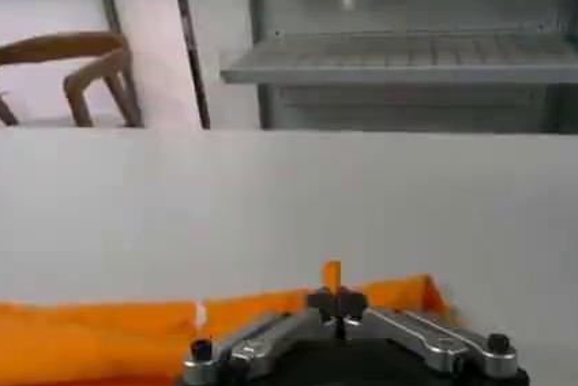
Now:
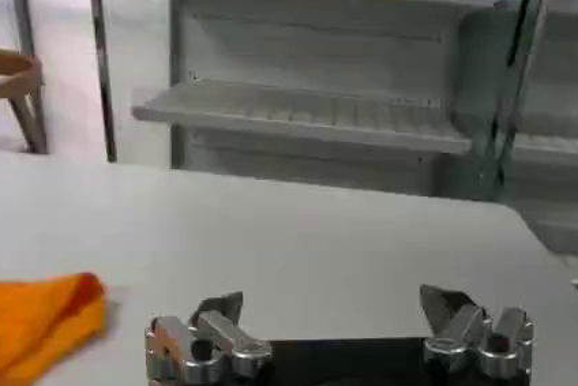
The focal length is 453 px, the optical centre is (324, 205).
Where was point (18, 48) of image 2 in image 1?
[107, 28]
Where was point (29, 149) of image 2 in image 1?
[126, 123]
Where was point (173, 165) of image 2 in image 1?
[263, 126]
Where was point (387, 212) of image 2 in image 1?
[541, 158]
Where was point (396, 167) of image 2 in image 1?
[504, 106]
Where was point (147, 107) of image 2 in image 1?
[232, 69]
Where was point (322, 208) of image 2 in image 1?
[459, 160]
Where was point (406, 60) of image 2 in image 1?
out of view
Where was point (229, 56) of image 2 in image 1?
[311, 4]
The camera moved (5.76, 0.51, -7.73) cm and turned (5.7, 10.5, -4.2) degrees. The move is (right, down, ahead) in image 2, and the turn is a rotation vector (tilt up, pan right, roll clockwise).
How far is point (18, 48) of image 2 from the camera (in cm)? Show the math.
Same point in image 1: (107, 28)
Lens distortion: small
Corrected for the turn = (107, 28) rotated by (-5.7, -10.5, 4.2) degrees = (18, 43)
Shift in y = 43 - 48 = -5 px, too small to triangulate
Depth by eye ≈ 176.1 cm
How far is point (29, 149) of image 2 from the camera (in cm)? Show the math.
Same point in image 1: (126, 123)
Lens distortion: small
Corrected for the turn = (126, 123) rotated by (-5.7, -10.5, 4.2) degrees = (27, 144)
Shift in y = 144 - 149 = -5 px, too small to triangulate
Depth by eye ≈ 152.8 cm
